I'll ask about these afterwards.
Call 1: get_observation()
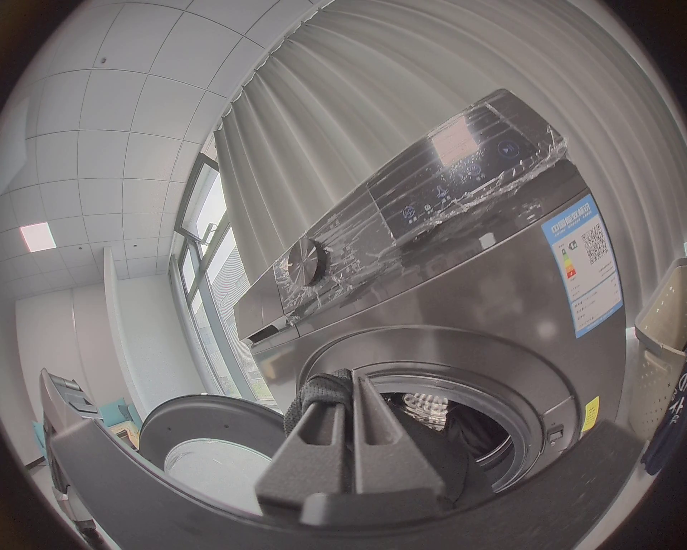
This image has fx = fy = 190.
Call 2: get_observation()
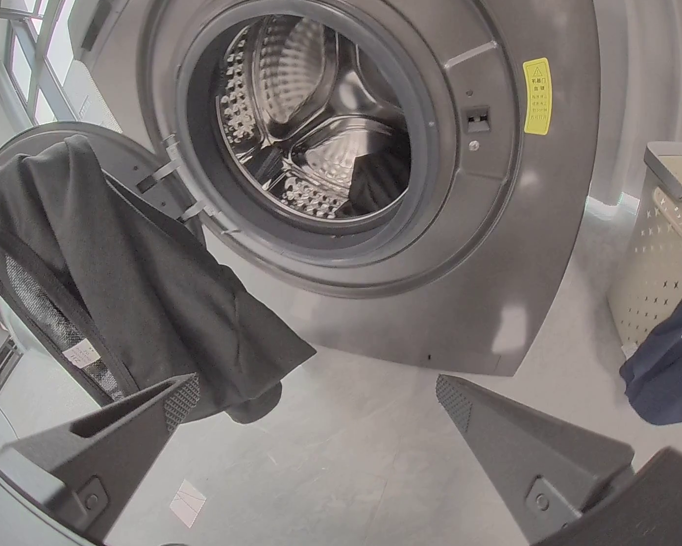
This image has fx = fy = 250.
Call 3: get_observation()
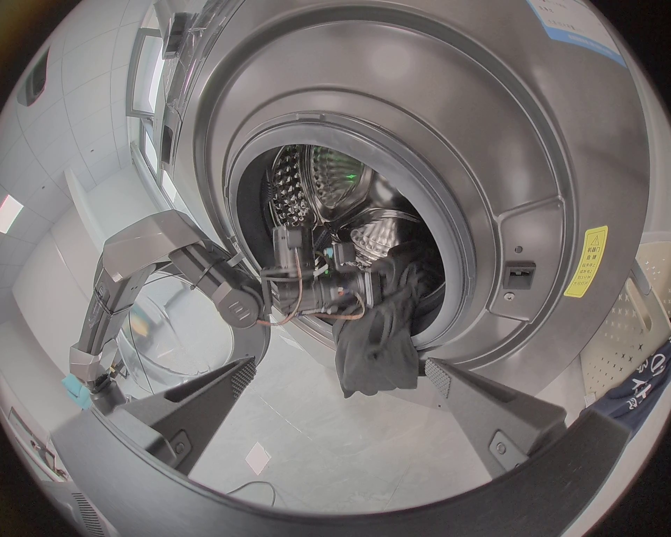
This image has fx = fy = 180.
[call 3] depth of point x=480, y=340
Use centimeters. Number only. 14.7
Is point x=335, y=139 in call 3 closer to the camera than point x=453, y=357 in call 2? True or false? True.
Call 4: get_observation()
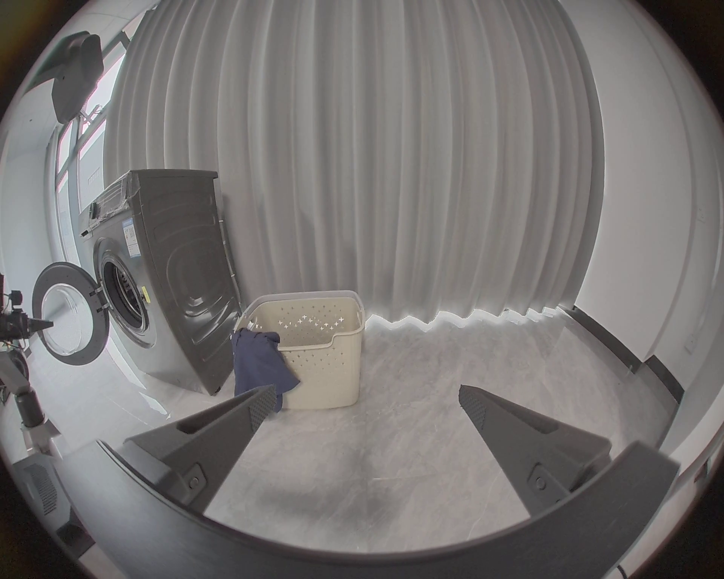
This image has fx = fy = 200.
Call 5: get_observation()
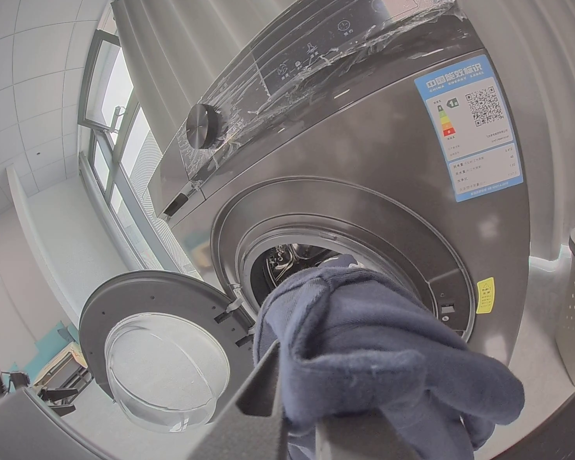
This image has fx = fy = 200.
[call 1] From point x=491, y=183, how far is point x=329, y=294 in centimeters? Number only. 19.4
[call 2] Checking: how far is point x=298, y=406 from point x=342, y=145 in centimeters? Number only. 58.6
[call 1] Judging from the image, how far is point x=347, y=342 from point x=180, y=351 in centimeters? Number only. 404.4
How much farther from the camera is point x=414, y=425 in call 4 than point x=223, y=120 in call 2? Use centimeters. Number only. 24.8
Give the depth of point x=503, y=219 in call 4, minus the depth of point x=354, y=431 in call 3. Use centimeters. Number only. 44.8
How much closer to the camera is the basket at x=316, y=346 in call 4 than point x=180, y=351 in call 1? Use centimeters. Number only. 206.5
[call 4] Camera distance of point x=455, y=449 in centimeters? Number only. 47.5
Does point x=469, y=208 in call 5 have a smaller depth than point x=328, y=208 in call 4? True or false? True.
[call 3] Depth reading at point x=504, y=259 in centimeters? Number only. 9.4
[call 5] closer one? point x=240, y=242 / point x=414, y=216 point x=414, y=216
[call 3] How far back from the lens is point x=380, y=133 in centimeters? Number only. 8.7
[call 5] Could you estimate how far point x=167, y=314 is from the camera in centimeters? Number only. 36.6
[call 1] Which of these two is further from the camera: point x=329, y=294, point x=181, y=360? point x=181, y=360
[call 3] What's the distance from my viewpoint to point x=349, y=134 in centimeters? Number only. 9.4
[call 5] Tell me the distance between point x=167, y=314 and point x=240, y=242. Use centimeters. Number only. 23.2
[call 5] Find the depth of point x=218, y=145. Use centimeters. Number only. 23.7
